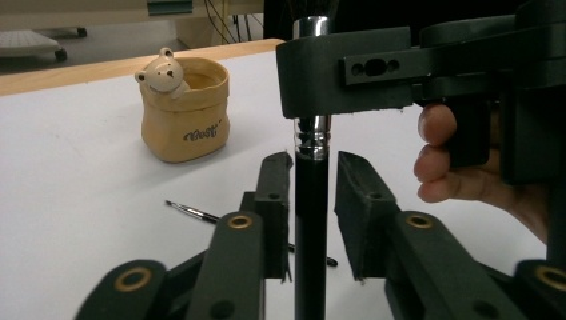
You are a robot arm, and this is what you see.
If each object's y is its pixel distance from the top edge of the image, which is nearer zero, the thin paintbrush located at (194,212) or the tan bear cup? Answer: the tan bear cup
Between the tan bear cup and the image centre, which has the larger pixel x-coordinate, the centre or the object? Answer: the centre
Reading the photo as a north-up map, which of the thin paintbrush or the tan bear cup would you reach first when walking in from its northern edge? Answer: the tan bear cup
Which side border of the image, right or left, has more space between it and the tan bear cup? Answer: right
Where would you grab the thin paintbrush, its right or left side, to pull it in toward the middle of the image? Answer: right
